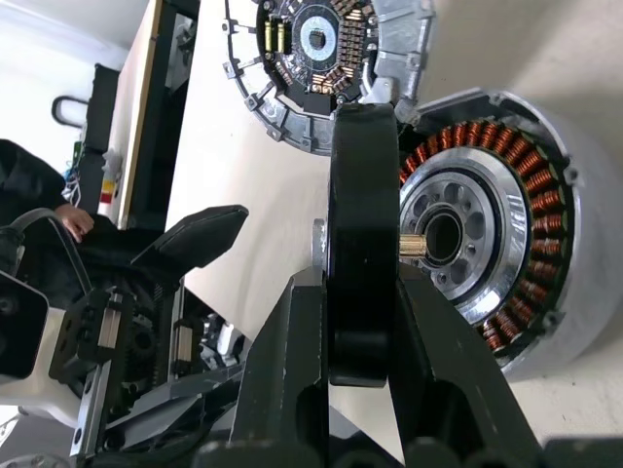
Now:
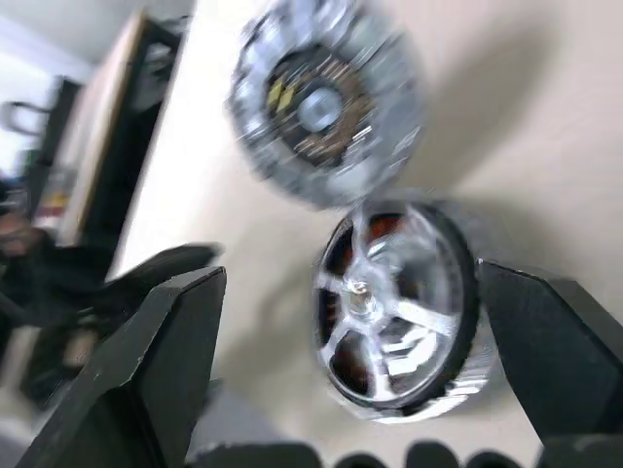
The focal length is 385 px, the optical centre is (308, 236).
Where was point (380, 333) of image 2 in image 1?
moved
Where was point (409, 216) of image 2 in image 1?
moved
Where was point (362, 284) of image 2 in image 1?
moved
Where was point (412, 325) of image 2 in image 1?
moved
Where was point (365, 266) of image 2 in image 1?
moved
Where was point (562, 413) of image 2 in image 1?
on the gripper
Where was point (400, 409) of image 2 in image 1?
moved
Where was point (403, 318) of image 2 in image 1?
moved
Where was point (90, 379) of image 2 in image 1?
on the gripper
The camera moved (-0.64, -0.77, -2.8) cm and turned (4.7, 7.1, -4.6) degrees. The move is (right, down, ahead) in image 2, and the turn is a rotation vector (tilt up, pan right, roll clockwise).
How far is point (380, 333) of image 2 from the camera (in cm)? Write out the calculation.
Match in image 1: it moved, so can't triangulate
Depth by eye ≈ 14.8 cm
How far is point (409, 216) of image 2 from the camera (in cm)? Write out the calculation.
Match in image 1: it moved, so can't triangulate
Depth by eye ≈ 14.8 cm
